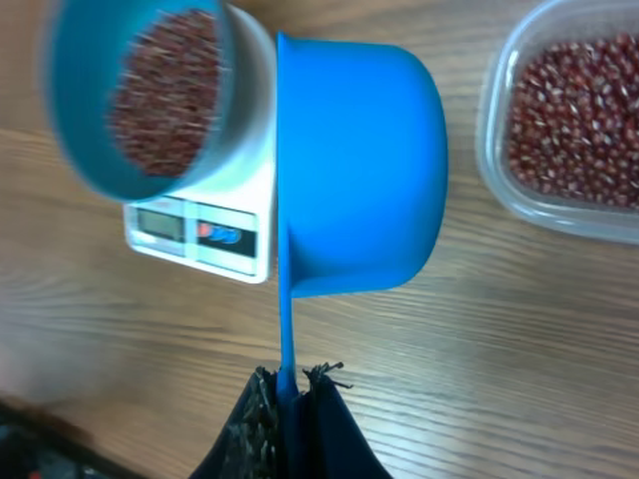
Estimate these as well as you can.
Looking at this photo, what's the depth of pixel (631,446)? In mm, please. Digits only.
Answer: 287
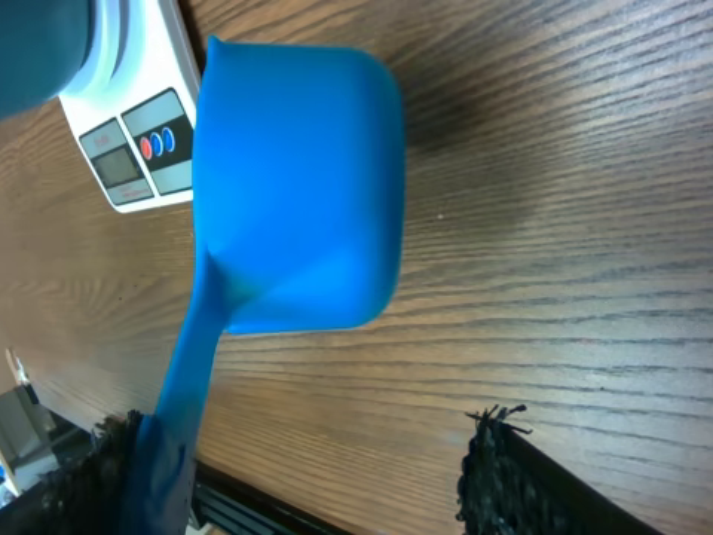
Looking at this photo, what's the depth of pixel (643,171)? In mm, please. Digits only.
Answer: 158
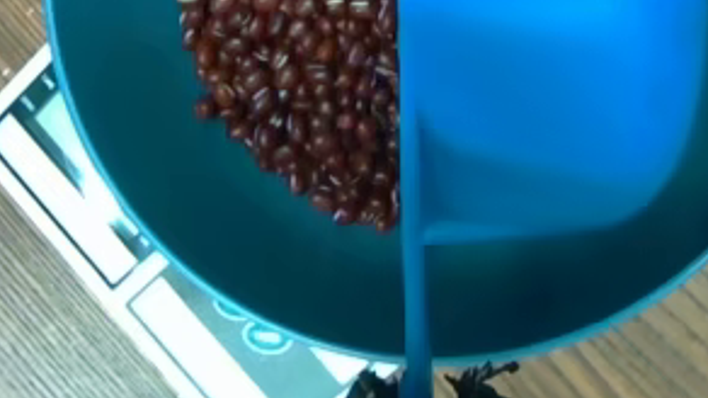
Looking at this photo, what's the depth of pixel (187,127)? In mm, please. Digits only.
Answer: 208
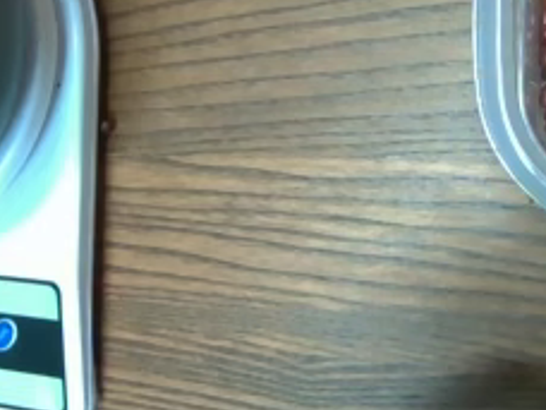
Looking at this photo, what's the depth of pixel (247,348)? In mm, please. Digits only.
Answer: 297
